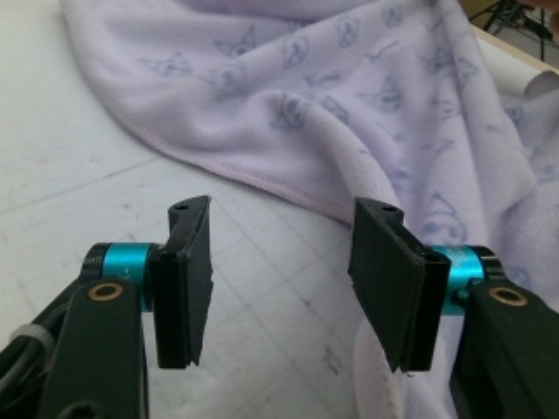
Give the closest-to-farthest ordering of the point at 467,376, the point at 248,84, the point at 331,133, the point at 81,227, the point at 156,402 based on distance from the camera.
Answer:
the point at 467,376 → the point at 156,402 → the point at 81,227 → the point at 331,133 → the point at 248,84

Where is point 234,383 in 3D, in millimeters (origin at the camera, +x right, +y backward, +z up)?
(-14, -116, -54)

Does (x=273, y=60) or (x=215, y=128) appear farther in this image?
(x=273, y=60)

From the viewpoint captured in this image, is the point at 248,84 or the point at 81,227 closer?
the point at 81,227

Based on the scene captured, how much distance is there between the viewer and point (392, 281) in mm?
83

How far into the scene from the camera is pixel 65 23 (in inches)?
8.84

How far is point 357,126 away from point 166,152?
0.314 feet

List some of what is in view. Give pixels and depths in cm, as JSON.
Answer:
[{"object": "towel", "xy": [311, 70], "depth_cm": 21.5}]

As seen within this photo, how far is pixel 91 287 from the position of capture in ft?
0.220

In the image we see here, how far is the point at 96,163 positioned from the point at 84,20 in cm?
10.6

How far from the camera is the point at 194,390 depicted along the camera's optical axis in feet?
0.365

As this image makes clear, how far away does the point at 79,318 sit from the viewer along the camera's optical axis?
59 millimetres

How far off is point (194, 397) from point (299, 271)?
0.061 m

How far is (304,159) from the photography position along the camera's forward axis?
17.9cm

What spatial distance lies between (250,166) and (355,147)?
4.7 cm

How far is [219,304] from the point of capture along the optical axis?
132 millimetres

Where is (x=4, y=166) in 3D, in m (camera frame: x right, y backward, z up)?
(-0.111, -0.143, 0.017)

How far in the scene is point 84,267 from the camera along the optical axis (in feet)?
0.245
